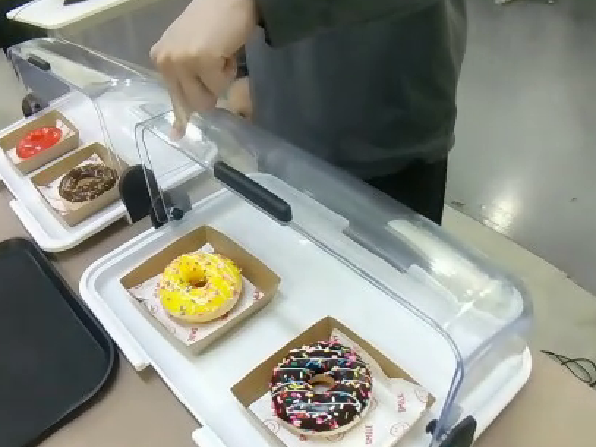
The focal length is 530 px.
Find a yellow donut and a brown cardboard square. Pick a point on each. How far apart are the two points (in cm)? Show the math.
Yellow donut: at (201, 285), depth ≈ 59.1 cm
Brown cardboard square: at (254, 268), depth ≈ 59.1 cm
Gap across the image ≈ 6.2 cm
Depth gap = 59.1 − 59.1 = 0.0 cm
Straight-line distance = √(gap across the image² + depth gap²) = √(6.2² + 0.0²) = 6.2 cm
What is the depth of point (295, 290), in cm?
59.8
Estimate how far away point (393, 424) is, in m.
0.459
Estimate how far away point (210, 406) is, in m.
0.505
